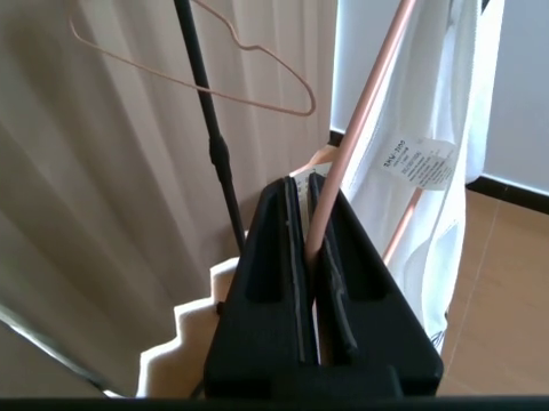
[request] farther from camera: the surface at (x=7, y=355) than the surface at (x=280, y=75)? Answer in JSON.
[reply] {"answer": false}
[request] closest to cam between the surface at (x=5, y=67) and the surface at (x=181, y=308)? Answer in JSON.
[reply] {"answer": "surface at (x=5, y=67)"}
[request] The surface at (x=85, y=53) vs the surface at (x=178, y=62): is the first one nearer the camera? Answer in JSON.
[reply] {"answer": true}
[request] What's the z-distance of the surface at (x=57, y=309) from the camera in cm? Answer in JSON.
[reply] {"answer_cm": 78}
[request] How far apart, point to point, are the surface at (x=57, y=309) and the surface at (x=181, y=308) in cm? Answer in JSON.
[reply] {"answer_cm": 47}
